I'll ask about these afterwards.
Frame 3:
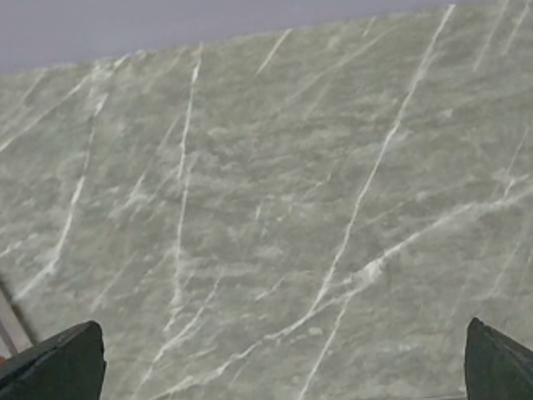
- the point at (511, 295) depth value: 36.8 centimeters.
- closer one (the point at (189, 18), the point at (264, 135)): The point at (264, 135).
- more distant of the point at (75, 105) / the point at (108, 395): The point at (75, 105).
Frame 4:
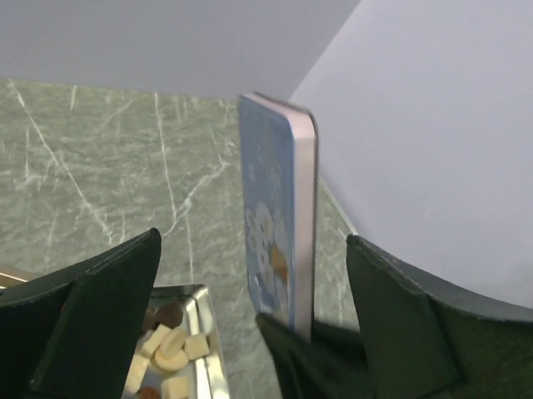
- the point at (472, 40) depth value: 58.9 centimeters.
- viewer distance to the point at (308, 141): 14.2 centimeters.
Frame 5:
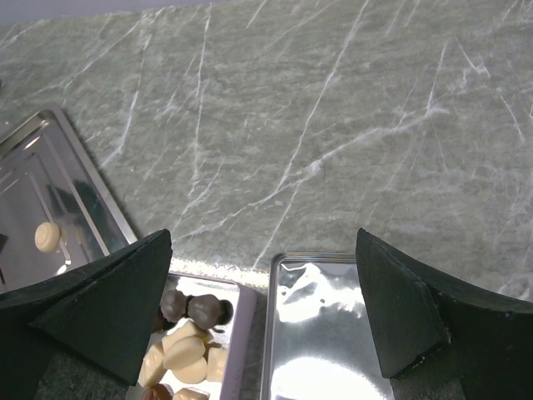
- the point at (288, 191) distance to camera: 35.2 centimeters.
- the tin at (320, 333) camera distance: 29.2 centimeters.
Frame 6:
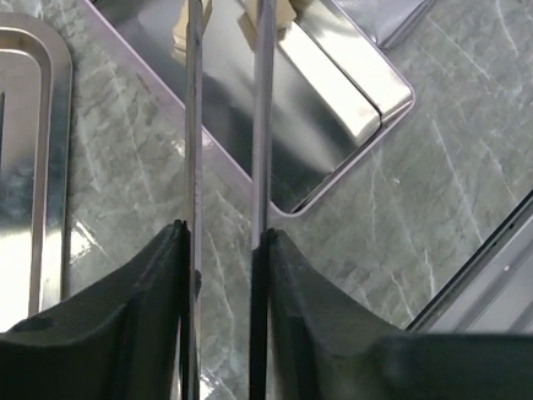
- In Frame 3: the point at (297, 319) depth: 40.8 centimeters.
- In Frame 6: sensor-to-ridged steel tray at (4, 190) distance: 27.9 centimeters.
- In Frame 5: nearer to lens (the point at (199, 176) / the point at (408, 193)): The point at (408, 193).
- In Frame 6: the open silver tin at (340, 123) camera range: 32.7 centimeters.
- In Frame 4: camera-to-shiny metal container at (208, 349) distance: 40.8 centimeters.
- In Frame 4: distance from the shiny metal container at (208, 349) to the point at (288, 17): 64.5 centimeters.
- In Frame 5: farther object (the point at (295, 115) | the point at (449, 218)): The point at (295, 115).
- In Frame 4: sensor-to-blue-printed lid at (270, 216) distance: 19.1 centimeters.
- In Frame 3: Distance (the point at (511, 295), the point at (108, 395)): 26.8 centimeters.
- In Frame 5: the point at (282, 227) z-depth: 33.8 centimeters.
